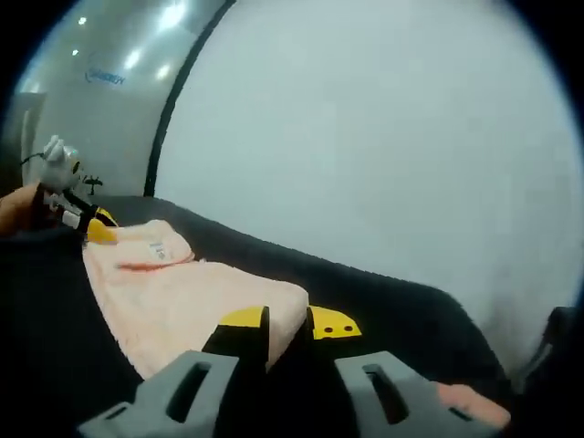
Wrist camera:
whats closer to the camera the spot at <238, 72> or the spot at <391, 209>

The spot at <391, 209>

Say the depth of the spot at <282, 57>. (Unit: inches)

19.0 inches

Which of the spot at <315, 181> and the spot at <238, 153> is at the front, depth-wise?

The spot at <315, 181>

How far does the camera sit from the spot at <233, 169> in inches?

22.3 inches

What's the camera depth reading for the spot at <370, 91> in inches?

14.8 inches

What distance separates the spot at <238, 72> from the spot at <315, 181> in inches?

21.5 inches

